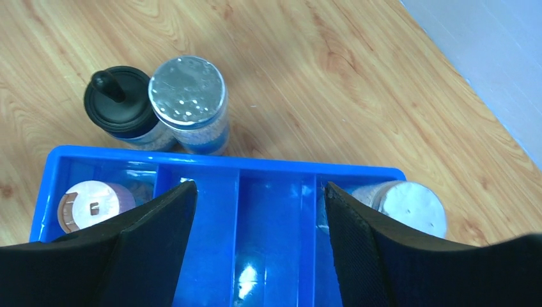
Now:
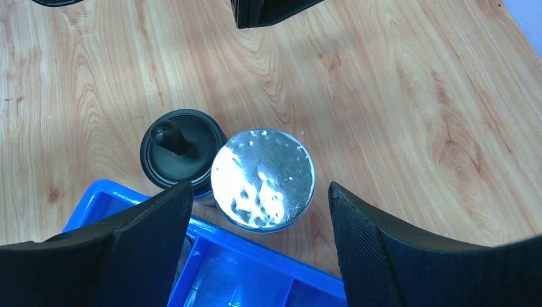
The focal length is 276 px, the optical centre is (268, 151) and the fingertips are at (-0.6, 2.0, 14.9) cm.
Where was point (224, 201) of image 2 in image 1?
[164, 112]
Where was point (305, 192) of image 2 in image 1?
[219, 89]
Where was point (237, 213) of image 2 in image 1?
[176, 118]
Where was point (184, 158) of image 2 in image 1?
[124, 104]
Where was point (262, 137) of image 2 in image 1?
[178, 63]
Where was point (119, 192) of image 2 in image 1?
[77, 152]
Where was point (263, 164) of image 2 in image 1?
[185, 80]
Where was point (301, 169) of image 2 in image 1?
[213, 77]
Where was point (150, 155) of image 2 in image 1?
[95, 109]
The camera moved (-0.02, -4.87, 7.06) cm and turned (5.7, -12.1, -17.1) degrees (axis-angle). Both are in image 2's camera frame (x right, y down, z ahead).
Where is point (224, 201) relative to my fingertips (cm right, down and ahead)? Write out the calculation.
Match in image 1: (164, 112)
Lens distortion: small
With the camera's turn undone = (164, 112) rotated by (-5.7, 12.1, 17.1) degrees = (237, 122)
Parallax in y = 122 - 201 = -79 px
Pixels from centre = 122 - 151 = -29 px
Depth = (focal length · move down - pixels from centre · move ahead) / parallax = (276 · (-4.87) - (-29) · 7.06) / (-79) = (-1344.12 - (-204.74)) / (-79) = -1139.38 / (-79) = 14.4 cm
Right of the camera = (x - centre x) · depth / focal length = (224 - 268) · 14.4 / 276 = -2.3 cm
Down from the camera = (y - centre y) · depth / focal length = (201 - 151) · 14.4 / 276 = 2.6 cm
From the fingertips = (right, down, depth) - fingertips = (-2.3, 2.6, 14.4) - (-0.6, 2.0, 14.9) = (-1.7, 0.6, -0.5) cm
Between the fingers? yes
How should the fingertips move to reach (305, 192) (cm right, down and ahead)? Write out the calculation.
Match in image 1: (219, 89)
Lens distortion: small
With the camera's turn undone = (219, 89) rotated by (-5.7, 12.1, 17.1) degrees = (293, 115)
Parallax in y = 115 - 192 = -77 px
Pixels from centre = 115 - 151 = -36 px
Depth = (focal length · move down - pixels from centre · move ahead) / parallax = (276 · (-4.87) - (-36) · 7.06) / (-77) = (-1344.12 - (-254.16)) / (-77) = -1089.96 / (-77) = 14.2 cm
Right of the camera = (x - centre x) · depth / focal length = (305 - 268) · 14.2 / 276 = 1.9 cm
Down from the camera = (y - centre y) · depth / focal length = (192 - 151) · 14.2 / 276 = 2.1 cm
From the fingertips = (right, down, depth) - fingertips = (1.9, 2.1, 14.2) - (-0.6, 2.0, 14.9) = (2.5, 0.1, -0.7) cm
Between the fingers? maybe
